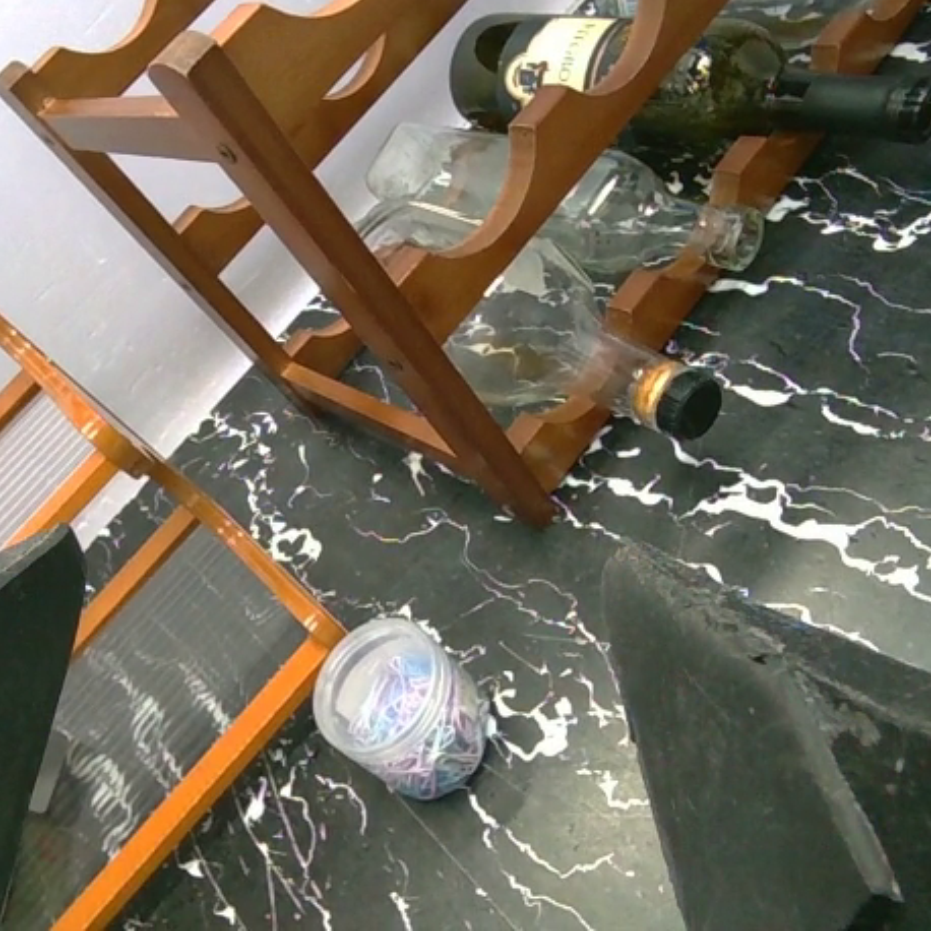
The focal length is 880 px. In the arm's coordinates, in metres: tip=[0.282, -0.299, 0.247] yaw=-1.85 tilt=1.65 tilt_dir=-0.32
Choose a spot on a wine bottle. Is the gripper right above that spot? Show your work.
Wine bottle: at (734, 92)
Going straight down, the gripper lands at: (707, 924)
Error right in the image ~ 0.137 m
Error up in the image ~ 0.371 m
Image right, in the arm's axes = (cos(yaw), sin(yaw)) = (cos(-1.85), sin(-1.85)) = (-0.276, -0.961)
Image up, in the arm's axes = (-sin(yaw), cos(yaw)) = (0.961, -0.276)
Move = error right * image right + error up * image up = 0.137 * (-0.276, -0.961) + 0.371 * (0.961, -0.276) = (0.319, -0.234) m
Goal = tip + move = (0.282, -0.299) + (0.319, -0.234) = (0.601, -0.533) m
Distance to move = sqrt(0.319**2 + (-0.234)**2) = 0.396 m
Lined up (within 0.02 m)? 0.396 >= 0.02, so no
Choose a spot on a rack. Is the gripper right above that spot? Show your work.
Rack: at (249, 112)
Going straight down, the gripper lands at: (707, 924)
Error right in the image ~ -0.027 m
Error up in the image ~ 0.181 m
Image right, in the arm's axes = (cos(yaw), sin(yaw)) = (cos(-1.85), sin(-1.85)) = (-0.276, -0.961)
Image up, in the arm's axes = (-sin(yaw), cos(yaw)) = (0.961, -0.276)
Move = error right * image right + error up * image up = -0.027 * (-0.276, -0.961) + 0.181 * (0.961, -0.276) = (0.181, -0.024) m
Goal = tip + move = (0.282, -0.299) + (0.181, -0.024) = (0.463, -0.323) m
Distance to move = sqrt(0.181**2 + (-0.024)**2) = 0.183 m
Lined up (within 0.02 m)? 0.183 >= 0.02, so no
